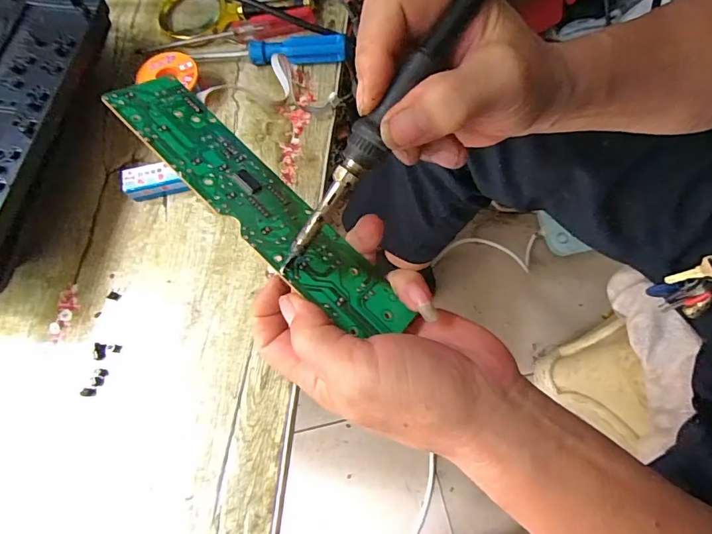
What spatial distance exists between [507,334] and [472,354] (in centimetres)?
61.7

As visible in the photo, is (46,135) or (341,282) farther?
(46,135)

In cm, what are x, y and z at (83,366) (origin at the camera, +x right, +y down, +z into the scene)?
(-20.3, 7.4, 32.6)

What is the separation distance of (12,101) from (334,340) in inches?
13.72

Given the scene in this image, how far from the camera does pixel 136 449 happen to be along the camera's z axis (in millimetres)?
309

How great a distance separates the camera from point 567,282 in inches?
32.25

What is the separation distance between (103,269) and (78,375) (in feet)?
0.27

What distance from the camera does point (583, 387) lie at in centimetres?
64.6

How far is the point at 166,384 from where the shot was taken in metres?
0.32

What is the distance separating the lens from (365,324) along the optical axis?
229 mm

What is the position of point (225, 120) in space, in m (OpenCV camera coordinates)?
(-0.118, -0.133, 0.395)

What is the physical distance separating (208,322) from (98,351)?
8.4cm

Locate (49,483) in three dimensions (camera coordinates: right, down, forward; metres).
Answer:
(-0.214, 0.152, 0.305)

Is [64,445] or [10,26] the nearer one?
[64,445]

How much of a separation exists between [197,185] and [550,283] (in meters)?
0.74

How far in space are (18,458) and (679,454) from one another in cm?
51.2

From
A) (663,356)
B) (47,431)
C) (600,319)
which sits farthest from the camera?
(600,319)

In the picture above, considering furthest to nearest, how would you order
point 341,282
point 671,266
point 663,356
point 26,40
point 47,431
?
point 663,356 → point 671,266 → point 26,40 → point 47,431 → point 341,282

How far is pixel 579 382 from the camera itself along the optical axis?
0.65 meters

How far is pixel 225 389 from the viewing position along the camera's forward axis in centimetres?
31.5

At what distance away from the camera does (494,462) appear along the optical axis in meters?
0.19

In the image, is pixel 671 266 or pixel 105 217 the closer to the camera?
pixel 105 217

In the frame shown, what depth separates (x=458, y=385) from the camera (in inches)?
7.78
